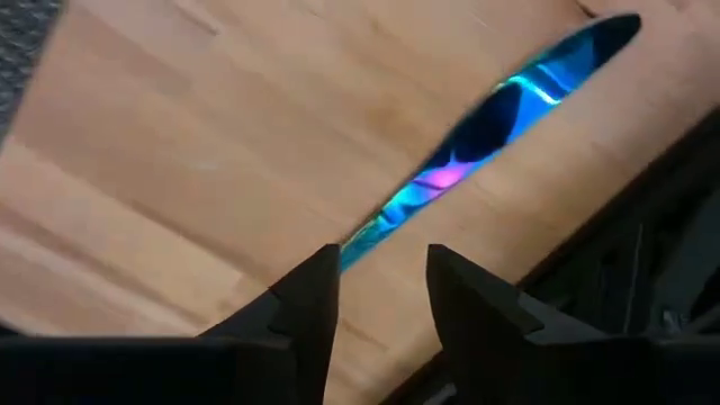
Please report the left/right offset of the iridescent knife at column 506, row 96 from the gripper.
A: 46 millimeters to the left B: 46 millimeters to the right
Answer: B
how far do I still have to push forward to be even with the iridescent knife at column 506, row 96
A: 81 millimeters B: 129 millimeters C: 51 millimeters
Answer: C
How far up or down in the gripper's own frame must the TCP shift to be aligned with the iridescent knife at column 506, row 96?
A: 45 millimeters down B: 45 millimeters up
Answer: B
